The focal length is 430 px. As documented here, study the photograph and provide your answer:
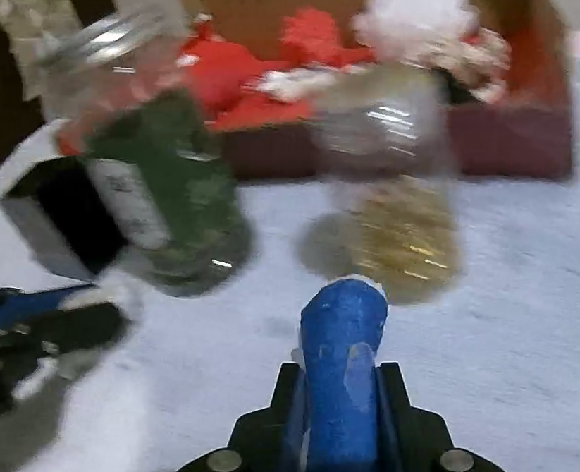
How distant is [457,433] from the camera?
0.363 ft

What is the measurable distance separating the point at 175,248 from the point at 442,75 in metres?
0.171

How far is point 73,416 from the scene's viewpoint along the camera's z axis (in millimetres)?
164

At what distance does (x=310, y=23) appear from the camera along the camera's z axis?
373 mm

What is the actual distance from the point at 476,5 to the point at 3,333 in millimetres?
437

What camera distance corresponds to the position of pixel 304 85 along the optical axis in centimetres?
33.1

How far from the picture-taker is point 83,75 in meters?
0.137

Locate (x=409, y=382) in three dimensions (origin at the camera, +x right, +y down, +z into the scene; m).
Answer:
(0.038, 0.047, 0.130)

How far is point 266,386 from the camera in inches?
5.80

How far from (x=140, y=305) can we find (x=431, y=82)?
0.167 metres

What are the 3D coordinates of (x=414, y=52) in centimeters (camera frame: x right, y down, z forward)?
(9.1, -14.2, 30.4)

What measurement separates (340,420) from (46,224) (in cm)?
20.3

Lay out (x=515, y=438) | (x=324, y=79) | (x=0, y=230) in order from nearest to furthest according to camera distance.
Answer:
(x=515, y=438)
(x=324, y=79)
(x=0, y=230)

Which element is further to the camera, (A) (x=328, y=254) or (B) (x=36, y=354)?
(A) (x=328, y=254)

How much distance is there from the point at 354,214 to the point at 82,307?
0.400 ft

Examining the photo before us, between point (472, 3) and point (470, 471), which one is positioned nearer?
point (470, 471)

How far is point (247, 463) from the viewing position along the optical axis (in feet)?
0.246

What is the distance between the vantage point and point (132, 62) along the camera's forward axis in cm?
14.2

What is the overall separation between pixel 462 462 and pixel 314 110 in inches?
4.15

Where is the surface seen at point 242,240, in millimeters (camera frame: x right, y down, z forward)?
(-22, 2, 202)

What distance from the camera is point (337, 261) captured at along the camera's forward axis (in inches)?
7.31

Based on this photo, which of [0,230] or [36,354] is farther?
[0,230]

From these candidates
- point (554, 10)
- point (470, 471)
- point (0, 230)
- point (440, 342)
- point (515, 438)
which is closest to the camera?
point (470, 471)
